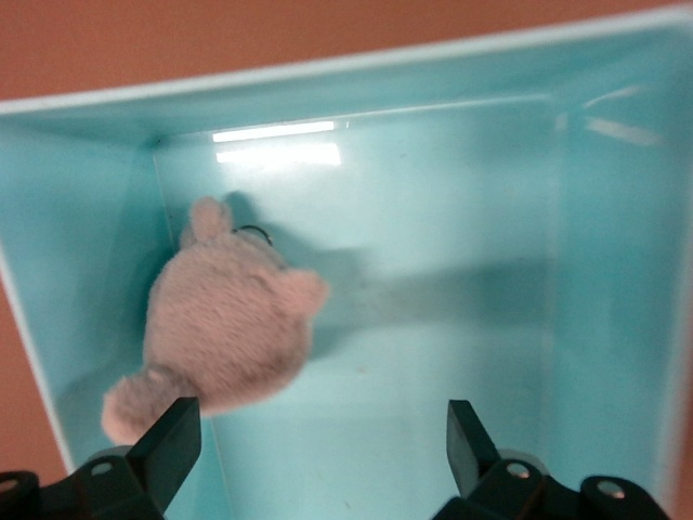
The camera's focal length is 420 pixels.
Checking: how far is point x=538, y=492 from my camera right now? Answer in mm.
The depth is 98 millimeters.

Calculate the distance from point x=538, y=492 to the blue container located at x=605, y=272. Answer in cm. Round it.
I'd say 11 centimeters.

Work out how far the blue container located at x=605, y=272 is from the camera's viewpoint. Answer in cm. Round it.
Somewhere near 18 centimeters.

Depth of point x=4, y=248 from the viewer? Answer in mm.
It's 159 millimeters away.

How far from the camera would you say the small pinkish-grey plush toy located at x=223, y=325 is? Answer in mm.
The small pinkish-grey plush toy located at x=223, y=325 sits about 183 millimeters away.

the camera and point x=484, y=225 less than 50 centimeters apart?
Yep

